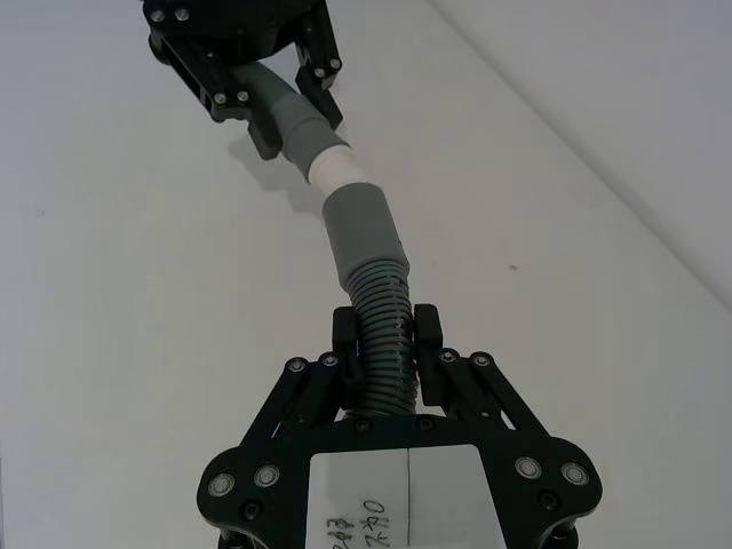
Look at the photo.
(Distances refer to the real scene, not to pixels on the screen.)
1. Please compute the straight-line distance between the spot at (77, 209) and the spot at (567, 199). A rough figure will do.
360 mm.
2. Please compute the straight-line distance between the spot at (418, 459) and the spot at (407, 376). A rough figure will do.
42 mm.
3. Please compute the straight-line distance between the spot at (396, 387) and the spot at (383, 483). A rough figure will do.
45 mm.
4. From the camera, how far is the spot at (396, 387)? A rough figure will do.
147 mm.
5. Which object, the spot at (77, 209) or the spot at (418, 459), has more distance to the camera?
The spot at (77, 209).
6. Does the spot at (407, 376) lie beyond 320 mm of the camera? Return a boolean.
False
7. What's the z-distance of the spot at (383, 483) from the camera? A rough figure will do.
104 mm.
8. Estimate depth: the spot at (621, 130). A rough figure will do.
388 mm.
